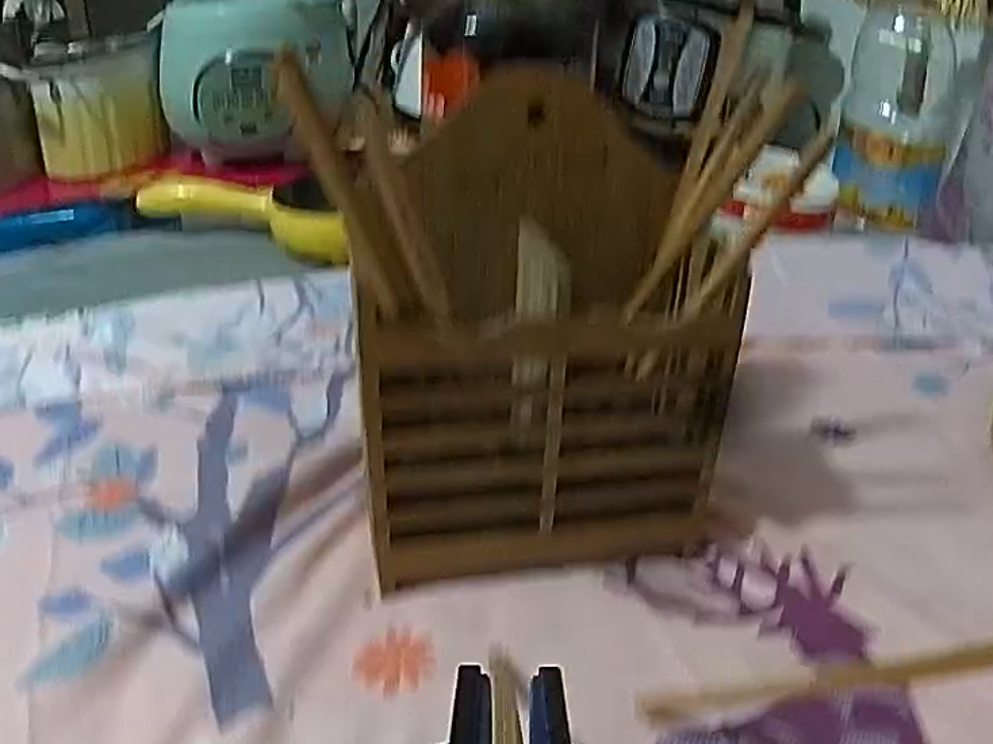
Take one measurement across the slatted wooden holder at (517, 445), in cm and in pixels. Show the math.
Physical size ≈ 20.0 cm
Edge pixels: (532, 72), (572, 564)
Size in pixels = sqrt((572 - 532)^2 + (564 - 72)^2) = 494 px
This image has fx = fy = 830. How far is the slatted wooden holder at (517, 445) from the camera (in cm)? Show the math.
Depth = focal length * physical size / size in pixels = 830 * 20.0 / 494 = 33.6 cm
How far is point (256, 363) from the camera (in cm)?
46.5
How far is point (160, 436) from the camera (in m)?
0.412
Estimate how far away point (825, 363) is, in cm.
51.0
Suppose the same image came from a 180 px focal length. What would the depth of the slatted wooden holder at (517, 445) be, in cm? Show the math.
Depth = focal length * physical size / size in pixels = 180 * 20.0 / 494 = 7.3 cm
